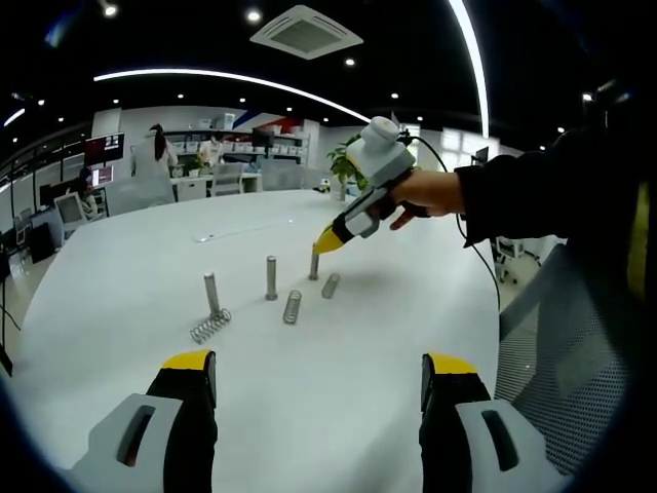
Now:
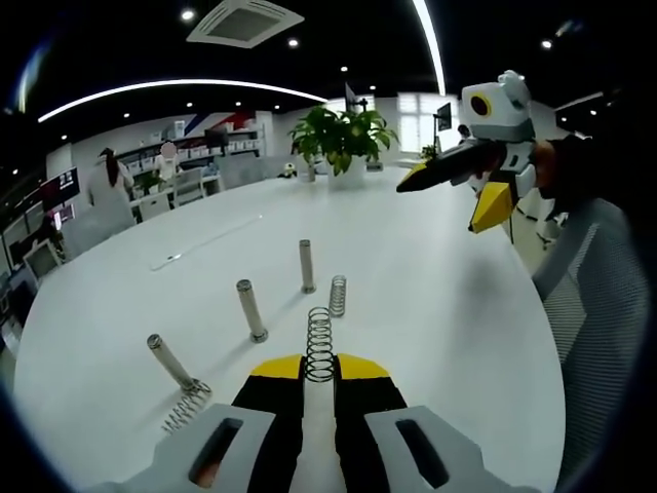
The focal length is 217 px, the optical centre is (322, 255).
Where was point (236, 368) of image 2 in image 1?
[250, 311]
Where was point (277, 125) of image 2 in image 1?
[323, 137]
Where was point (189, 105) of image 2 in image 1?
[242, 100]
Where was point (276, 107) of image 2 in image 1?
[325, 119]
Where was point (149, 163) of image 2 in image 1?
[193, 147]
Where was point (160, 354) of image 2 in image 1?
[209, 284]
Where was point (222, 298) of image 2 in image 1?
[249, 271]
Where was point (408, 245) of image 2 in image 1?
[399, 266]
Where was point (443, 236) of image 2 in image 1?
[433, 266]
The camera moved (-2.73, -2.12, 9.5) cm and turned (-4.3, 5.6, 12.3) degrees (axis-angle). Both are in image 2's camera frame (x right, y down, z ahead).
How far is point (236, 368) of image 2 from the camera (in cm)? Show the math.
Match in image 1: (250, 311)
Lens distortion: too large to triangulate
Depth ≈ 14.8 cm
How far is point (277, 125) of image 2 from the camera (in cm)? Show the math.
Match in image 1: (323, 137)
Lens distortion: too large to triangulate
Depth ≈ 619.0 cm
